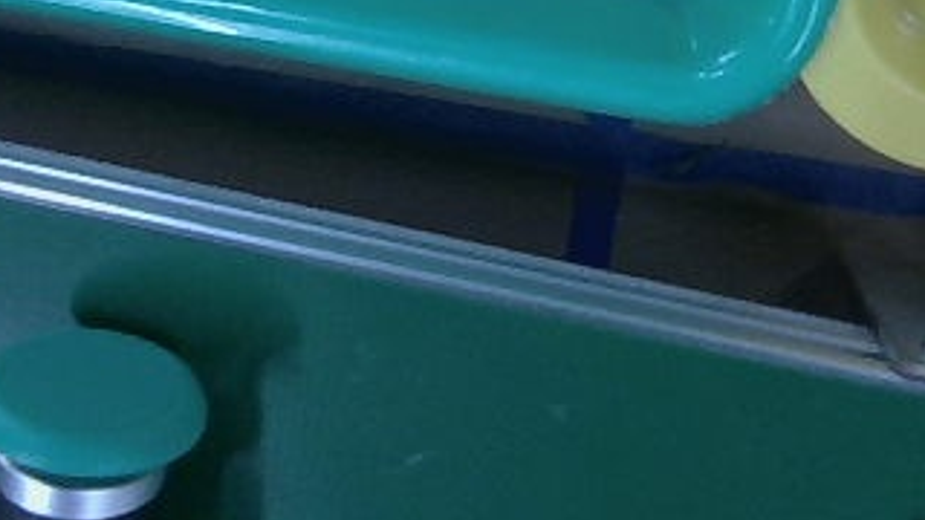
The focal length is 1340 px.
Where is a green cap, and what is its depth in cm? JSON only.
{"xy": [82, 405], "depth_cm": 23.5}
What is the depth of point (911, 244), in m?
0.291
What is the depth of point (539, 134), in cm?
29.6
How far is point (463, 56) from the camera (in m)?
0.263
